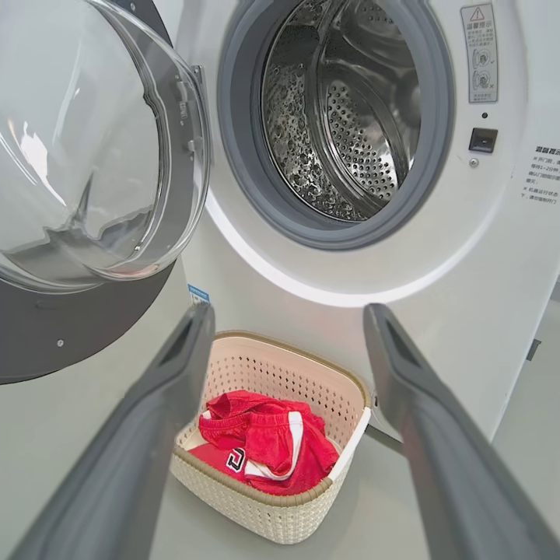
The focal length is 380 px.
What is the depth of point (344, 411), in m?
0.521
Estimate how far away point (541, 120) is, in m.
0.293
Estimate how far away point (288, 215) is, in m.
0.528
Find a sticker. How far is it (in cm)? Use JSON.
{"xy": [548, 169], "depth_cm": 30.3}
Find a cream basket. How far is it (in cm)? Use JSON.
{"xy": [254, 364], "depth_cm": 59.1}
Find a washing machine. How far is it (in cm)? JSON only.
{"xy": [5, 228], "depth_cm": 28.8}
